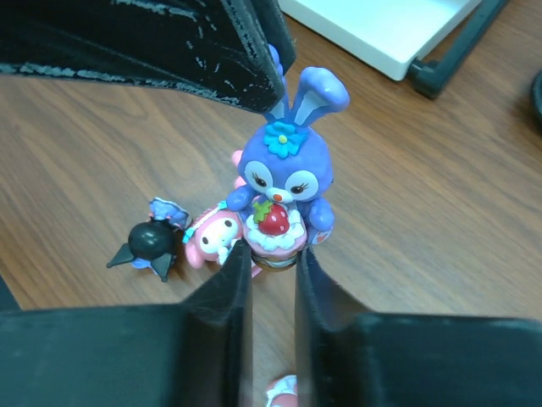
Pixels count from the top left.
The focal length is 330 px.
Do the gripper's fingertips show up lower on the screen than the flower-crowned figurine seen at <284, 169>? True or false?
true
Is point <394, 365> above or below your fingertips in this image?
below
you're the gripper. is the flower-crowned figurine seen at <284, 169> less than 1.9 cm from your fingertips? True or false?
false
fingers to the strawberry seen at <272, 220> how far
around 2.7 cm
